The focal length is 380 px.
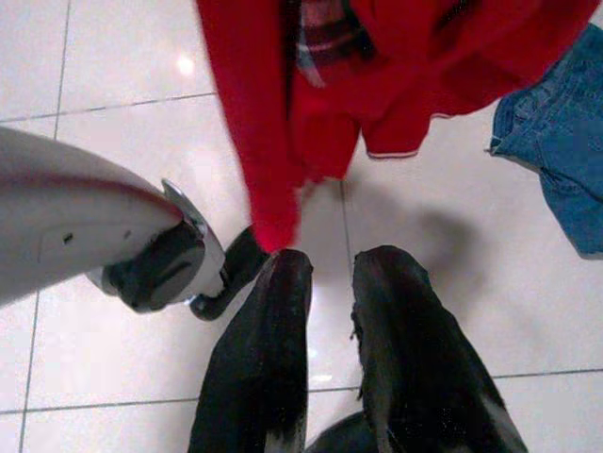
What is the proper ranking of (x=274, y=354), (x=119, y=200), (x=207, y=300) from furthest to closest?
(x=207, y=300)
(x=119, y=200)
(x=274, y=354)

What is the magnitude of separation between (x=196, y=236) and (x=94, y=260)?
0.10 metres

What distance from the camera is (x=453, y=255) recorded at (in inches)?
24.26

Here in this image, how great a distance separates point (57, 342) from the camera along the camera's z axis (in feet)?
2.12

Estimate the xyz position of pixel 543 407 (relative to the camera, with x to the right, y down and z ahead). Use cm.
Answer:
(35.4, 26.8, 55.1)

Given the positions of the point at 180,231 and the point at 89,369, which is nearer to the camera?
the point at 180,231

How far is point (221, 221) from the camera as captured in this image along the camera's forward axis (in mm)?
648

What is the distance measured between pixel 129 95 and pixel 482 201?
2.214 ft

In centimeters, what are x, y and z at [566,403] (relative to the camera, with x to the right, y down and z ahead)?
(38.6, 26.1, 54.9)

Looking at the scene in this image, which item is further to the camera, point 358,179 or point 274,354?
point 358,179

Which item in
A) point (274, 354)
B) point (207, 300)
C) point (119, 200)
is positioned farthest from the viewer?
point (207, 300)

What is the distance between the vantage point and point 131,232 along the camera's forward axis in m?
0.26

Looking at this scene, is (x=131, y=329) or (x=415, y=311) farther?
(x=131, y=329)

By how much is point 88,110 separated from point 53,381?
490 mm

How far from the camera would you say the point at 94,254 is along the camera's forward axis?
238 mm

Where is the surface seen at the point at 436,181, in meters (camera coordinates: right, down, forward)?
(0.232, -0.073, 0.647)

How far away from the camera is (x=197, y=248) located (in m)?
0.34

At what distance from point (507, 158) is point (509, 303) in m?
0.24

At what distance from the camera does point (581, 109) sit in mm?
629

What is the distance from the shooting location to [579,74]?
648 mm

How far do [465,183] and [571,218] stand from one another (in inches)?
6.65

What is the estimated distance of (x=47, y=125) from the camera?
721 millimetres

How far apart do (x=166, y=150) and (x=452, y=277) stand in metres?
0.54
